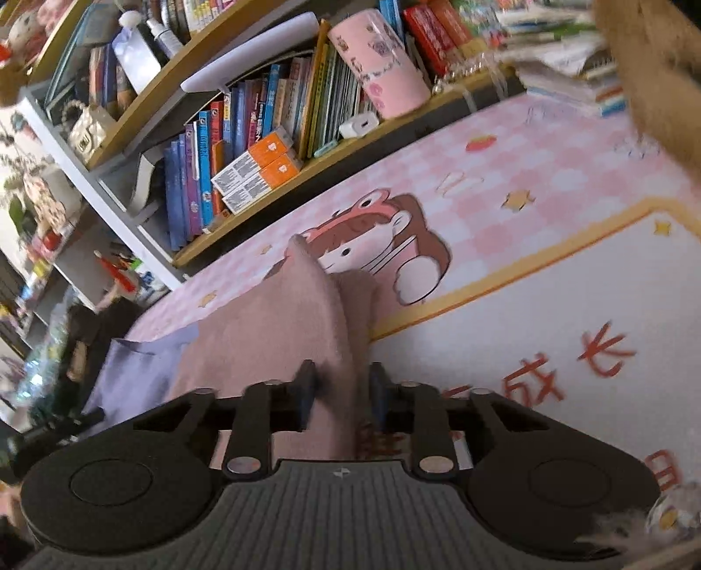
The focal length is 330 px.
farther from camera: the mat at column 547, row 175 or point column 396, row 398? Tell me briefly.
Farther: the mat at column 547, row 175
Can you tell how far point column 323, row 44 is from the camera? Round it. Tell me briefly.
Maybe 16 inches.
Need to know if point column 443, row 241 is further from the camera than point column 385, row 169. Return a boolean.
false
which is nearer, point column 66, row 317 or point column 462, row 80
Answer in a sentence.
The nearer one is point column 462, row 80.
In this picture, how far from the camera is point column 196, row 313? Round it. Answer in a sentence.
The depth is 17 inches.
